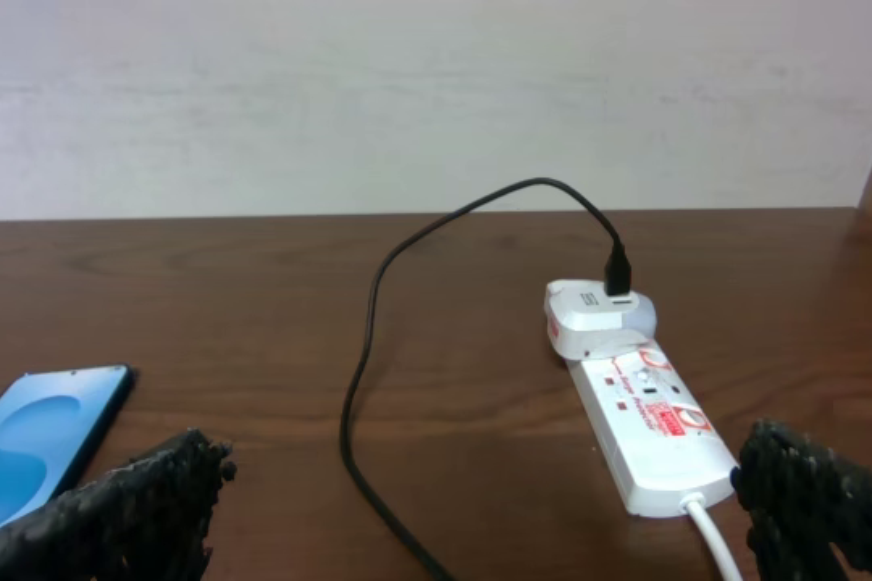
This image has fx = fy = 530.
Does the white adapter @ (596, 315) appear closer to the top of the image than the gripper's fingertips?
yep
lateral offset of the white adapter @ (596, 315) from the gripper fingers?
8.3 cm to the right
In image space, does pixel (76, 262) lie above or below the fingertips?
above
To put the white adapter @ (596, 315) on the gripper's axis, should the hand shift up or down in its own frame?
down
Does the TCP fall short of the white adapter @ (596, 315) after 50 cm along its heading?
nope
